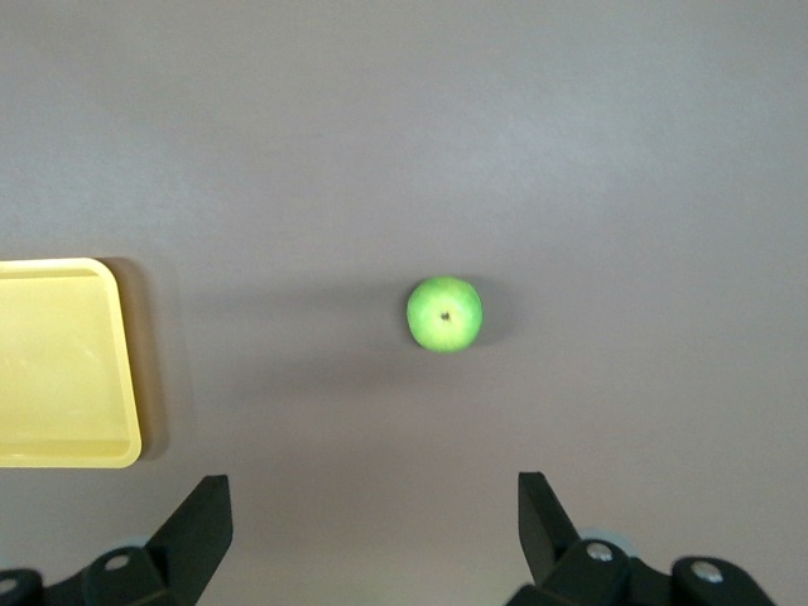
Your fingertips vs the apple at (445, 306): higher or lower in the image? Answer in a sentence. The fingertips are lower in the image.
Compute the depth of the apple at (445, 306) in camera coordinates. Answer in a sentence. The distance between the lens and the apple at (445, 306) is 48.2 cm.
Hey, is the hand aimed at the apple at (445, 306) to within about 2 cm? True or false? false
